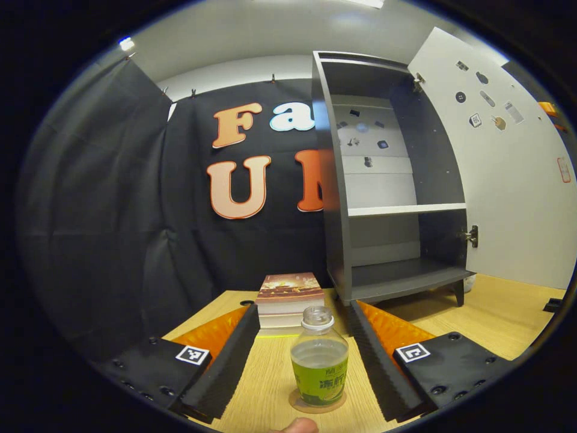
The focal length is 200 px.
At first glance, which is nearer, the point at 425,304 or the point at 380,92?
the point at 425,304

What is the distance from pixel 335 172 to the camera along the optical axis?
0.384 meters

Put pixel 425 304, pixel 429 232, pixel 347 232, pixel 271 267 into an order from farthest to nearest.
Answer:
pixel 271 267, pixel 429 232, pixel 425 304, pixel 347 232

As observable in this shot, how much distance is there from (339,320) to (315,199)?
1.741ft

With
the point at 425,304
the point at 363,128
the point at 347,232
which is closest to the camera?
the point at 347,232

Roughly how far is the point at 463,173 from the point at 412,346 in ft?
1.732

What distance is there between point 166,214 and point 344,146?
85.7 centimetres

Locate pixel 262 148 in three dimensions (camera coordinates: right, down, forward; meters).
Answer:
(-0.122, -0.353, 0.831)

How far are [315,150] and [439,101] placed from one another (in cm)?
56.7

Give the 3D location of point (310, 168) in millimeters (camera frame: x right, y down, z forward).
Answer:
(91, -230, 786)

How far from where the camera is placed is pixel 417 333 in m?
0.074

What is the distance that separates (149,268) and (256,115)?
972 millimetres

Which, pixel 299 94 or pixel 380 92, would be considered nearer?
pixel 380 92

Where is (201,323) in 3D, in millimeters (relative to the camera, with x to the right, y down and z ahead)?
(-280, 375, 464)

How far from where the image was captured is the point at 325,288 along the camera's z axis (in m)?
0.796

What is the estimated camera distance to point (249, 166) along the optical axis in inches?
32.56

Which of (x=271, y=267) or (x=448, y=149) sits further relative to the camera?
(x=271, y=267)

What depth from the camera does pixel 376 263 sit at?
0.609 meters

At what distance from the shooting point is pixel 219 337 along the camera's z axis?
0.092 m

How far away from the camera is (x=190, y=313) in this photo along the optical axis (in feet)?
2.446

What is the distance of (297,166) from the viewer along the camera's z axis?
804 mm

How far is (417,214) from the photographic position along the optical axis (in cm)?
60.1

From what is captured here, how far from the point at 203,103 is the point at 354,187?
3.386ft
